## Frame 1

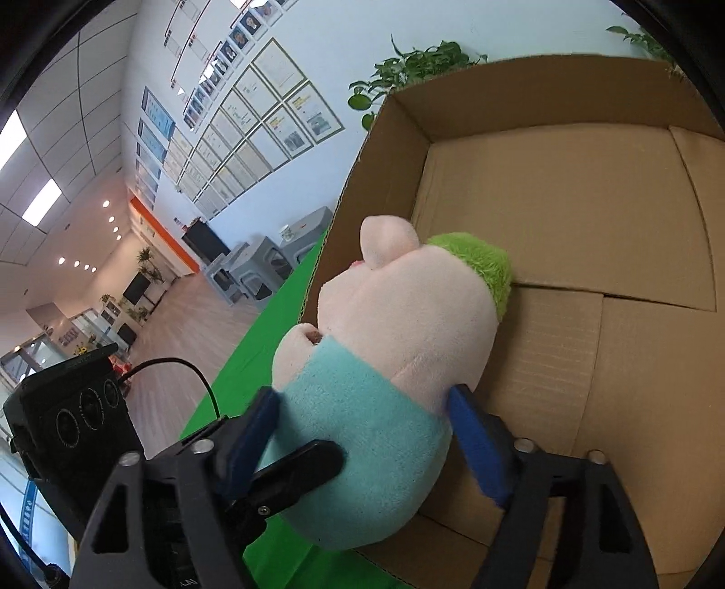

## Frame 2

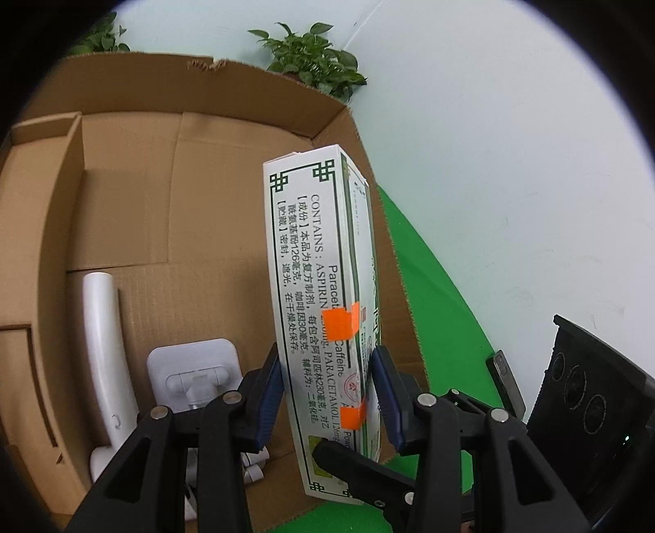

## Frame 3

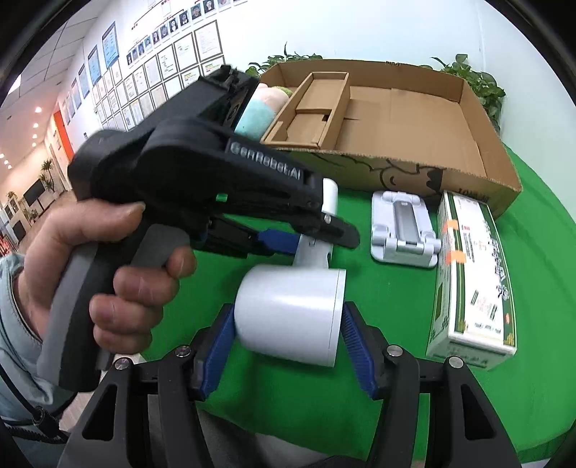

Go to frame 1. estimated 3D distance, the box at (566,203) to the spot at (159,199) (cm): 496.4
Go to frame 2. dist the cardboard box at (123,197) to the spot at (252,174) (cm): 12.5
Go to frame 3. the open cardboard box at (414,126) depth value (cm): 29.9
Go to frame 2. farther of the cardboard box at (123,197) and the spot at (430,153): spot at (430,153)
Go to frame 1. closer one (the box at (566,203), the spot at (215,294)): box at (566,203)
